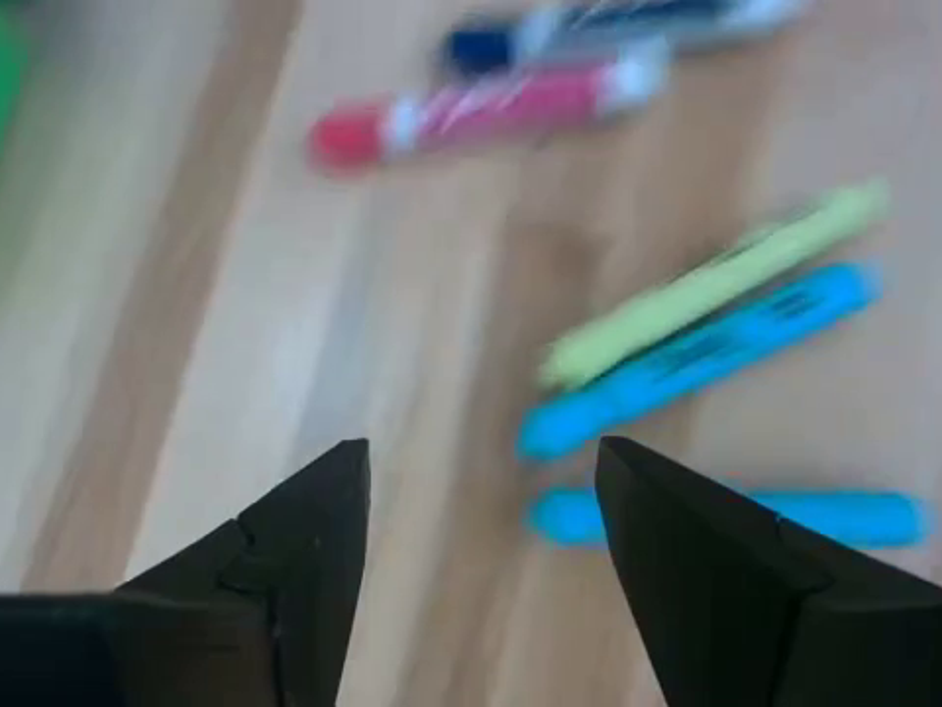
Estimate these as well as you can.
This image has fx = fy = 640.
What's the blue marker near x=691, y=362's width?
Answer:
18 mm
What's the real length of the blue marker near x=691, y=362, longest dimension?
Answer:
127 mm
depth of the blue marker near x=691, y=362
Answer:
205 mm
What is the direct line distance between the blue marker near x=691, y=362 and the pink marker near x=377, y=130?
Answer:
130 mm
